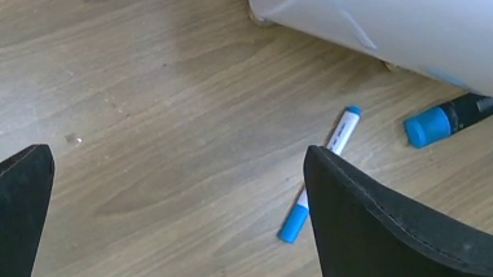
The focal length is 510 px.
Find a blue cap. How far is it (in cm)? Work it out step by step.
Pixel: (426, 128)
Endpoints: (407, 136), (448, 119)
Size in the image = sqrt((448 - 407)^2 + (136 - 119)^2) = 44 px
Actual size ≈ 3.7 cm
Distance from the camera = focal length * actual size / size in the image = 510 * 3.7 / 44 = 42.9 cm
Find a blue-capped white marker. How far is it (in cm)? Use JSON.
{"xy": [291, 228], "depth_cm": 39.4}
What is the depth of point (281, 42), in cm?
41.4
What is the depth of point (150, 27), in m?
0.390
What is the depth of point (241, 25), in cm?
40.7
